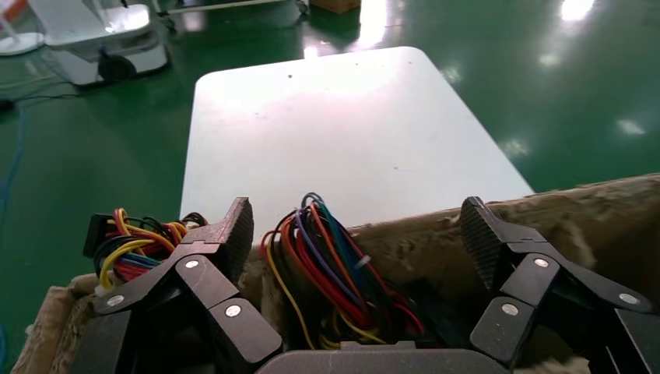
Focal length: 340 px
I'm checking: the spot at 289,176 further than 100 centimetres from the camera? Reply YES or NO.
NO
